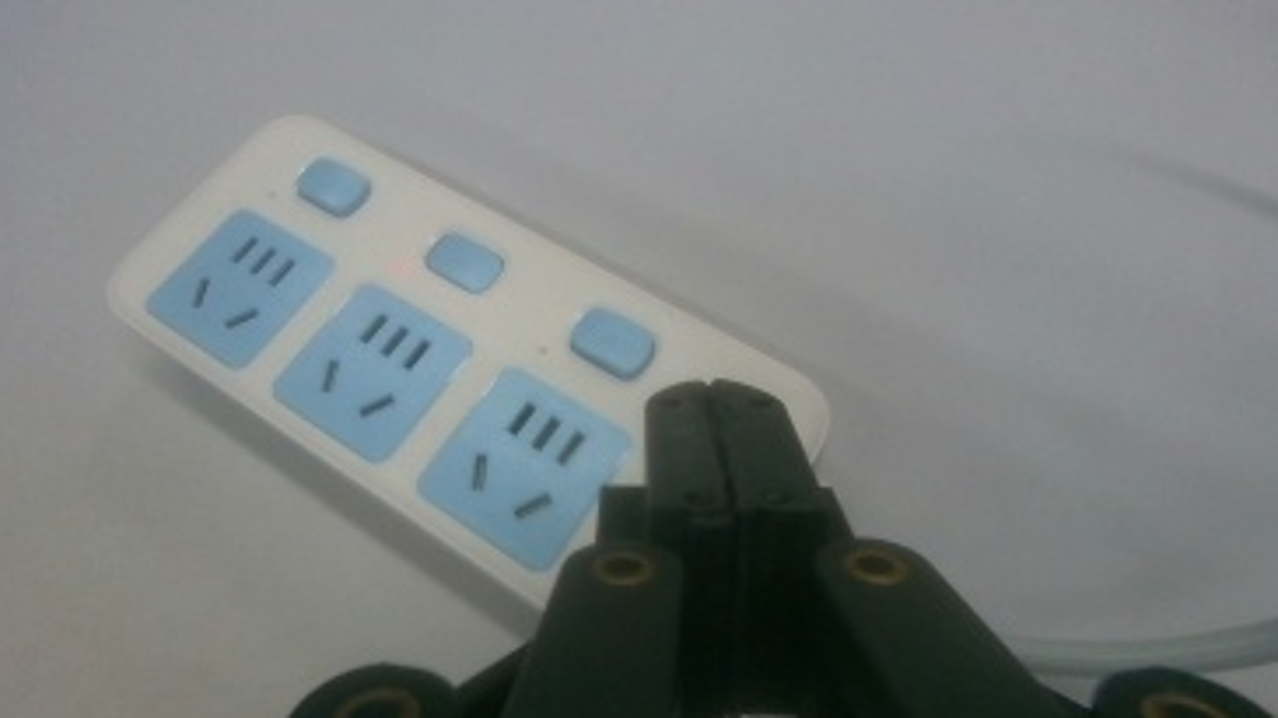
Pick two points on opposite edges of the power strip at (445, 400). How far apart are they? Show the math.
Actual size ≈ 7.1 cm
Edge pixels: (389, 504), (537, 233)
Size in pixels = √((537 − 389)² + (504 − 233)²) = 309 px
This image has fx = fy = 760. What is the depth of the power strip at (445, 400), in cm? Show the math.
Depth = focal length × actual size ÷ size in pixels = 760 × 7.1 ÷ 309 = 17.5 cm
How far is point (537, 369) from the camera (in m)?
0.167
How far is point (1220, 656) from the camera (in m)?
0.159
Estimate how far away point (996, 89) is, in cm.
23.1
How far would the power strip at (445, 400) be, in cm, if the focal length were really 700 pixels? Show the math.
Depth = focal length × actual size ÷ size in pixels = 700 × 7.1 ÷ 309 = 16.1 cm
